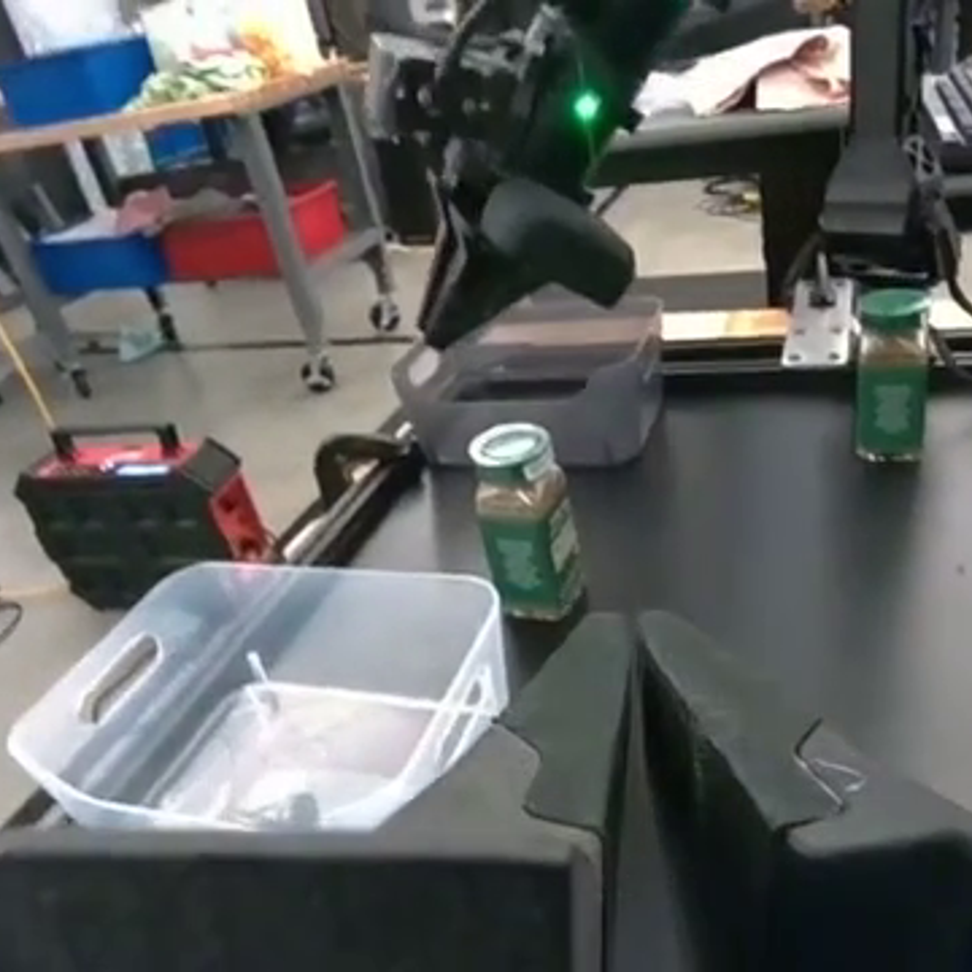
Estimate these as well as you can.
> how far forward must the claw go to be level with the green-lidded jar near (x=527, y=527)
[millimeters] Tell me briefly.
Around 346 mm forward.
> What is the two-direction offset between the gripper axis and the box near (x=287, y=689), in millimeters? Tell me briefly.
161 mm to the left and 219 mm down, roughly.
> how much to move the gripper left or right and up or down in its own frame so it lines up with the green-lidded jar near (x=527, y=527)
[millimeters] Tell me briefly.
You'd move 24 mm to the left and 125 mm down.
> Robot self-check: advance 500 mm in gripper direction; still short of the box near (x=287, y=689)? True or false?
false
